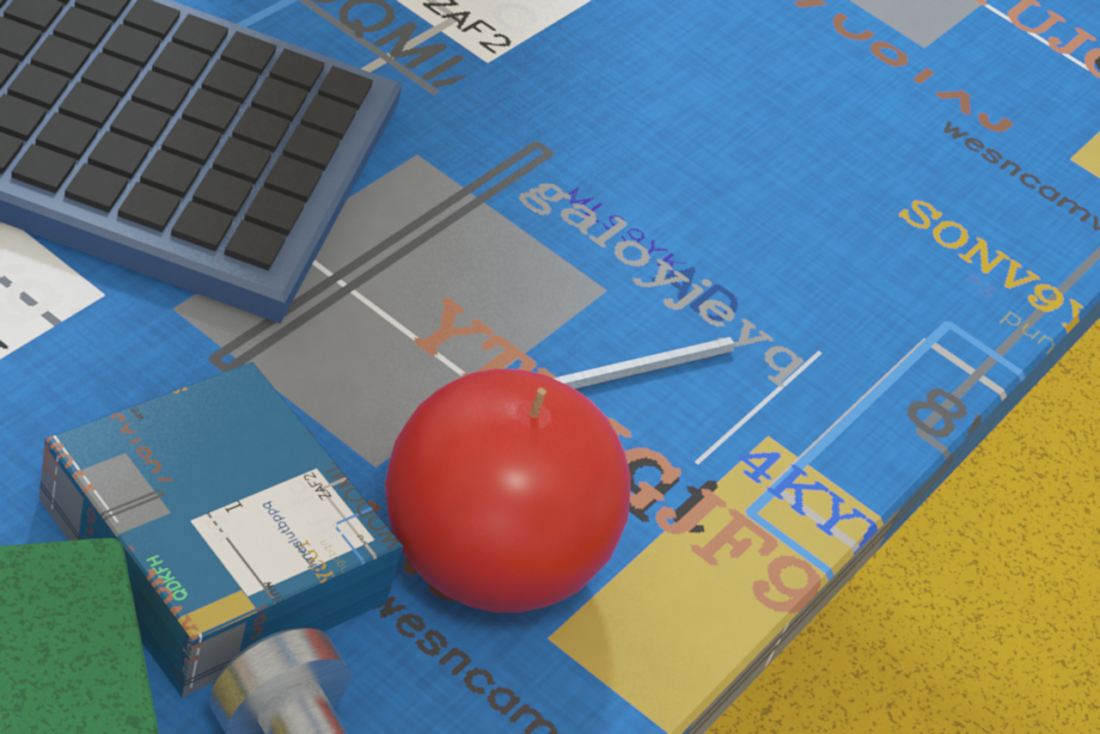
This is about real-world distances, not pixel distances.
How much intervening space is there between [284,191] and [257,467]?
0.140 meters

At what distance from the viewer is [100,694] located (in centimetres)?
56.1

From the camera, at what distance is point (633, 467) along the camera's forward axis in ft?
2.349

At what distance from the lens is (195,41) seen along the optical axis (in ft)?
2.586

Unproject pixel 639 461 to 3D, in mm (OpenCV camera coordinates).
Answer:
(30, 32, 719)

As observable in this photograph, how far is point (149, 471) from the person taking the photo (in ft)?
2.064

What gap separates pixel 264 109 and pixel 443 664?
23.5 centimetres

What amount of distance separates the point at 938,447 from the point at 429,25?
266 millimetres

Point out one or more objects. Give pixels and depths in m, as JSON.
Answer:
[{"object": "box", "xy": [220, 520], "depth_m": 0.623}]

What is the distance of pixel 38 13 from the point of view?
77.8cm

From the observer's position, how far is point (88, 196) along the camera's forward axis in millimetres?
720

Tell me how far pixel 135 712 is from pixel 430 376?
19.6 centimetres

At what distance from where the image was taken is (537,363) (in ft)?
2.425

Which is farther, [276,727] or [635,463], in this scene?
[635,463]

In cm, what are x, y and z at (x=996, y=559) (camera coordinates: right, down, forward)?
(39.6, 17.0, 191.1)

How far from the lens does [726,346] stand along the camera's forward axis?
76.1cm

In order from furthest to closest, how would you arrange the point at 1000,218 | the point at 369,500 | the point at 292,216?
the point at 1000,218, the point at 292,216, the point at 369,500

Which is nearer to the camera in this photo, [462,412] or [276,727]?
[276,727]
